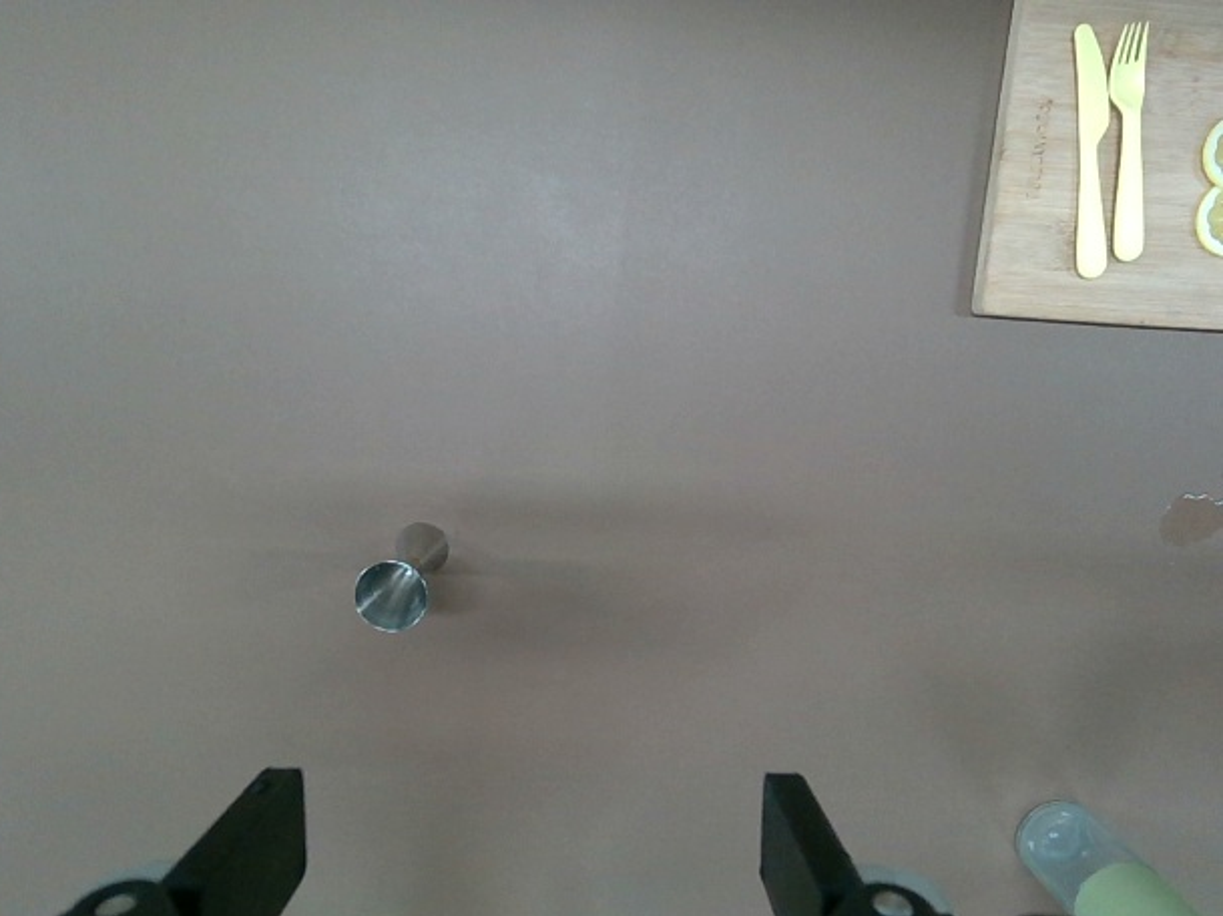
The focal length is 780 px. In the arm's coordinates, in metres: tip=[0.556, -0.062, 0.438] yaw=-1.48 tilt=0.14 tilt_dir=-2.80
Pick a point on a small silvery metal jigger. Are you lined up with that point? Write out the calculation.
Small silvery metal jigger: at (400, 583)
Where the gripper would land: (551, 442)
Offset right in the image: about -0.101 m
Offset up in the image: about -0.072 m
Image right, in the arm's axes = (cos(yaw), sin(yaw)) = (cos(-1.48), sin(-1.48)) = (0.091, -0.996)
Image up, in the arm's axes = (-sin(yaw), cos(yaw)) = (0.996, 0.091)
Move = offset right * image right + offset up * image up = -0.101 * (0.091, -0.996) + (-0.072) * (0.996, 0.091) = (-0.081, 0.094) m
New position = tip + move = (0.556, -0.062) + (-0.081, 0.094) = (0.475, 0.032) m
Length of the move = sqrt((-0.081)^2 + 0.094^2) = 0.124 m
Lined up (within 0.02 m)? 0.124 >= 0.02, so no
